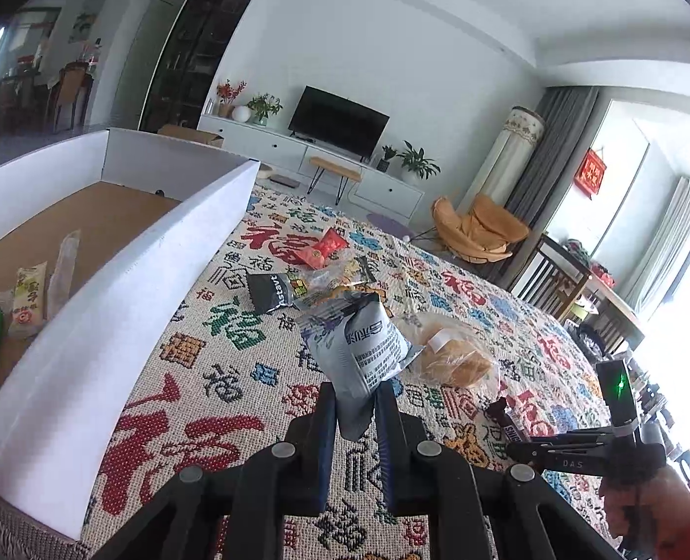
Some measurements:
What's the camera's distance to the spot at x=511, y=265? Reply in plain English.

Somewhere near 2.49m.

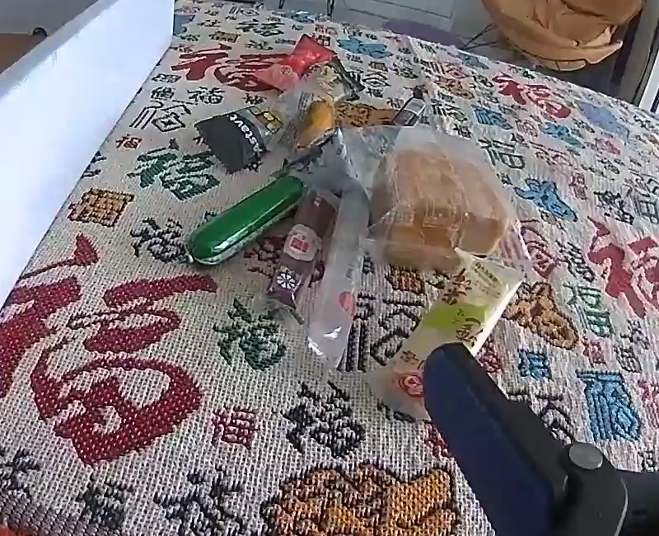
What's the camera's distance to the spot at x=293, y=117? Reply in plain English.

Somewhere near 0.38m.

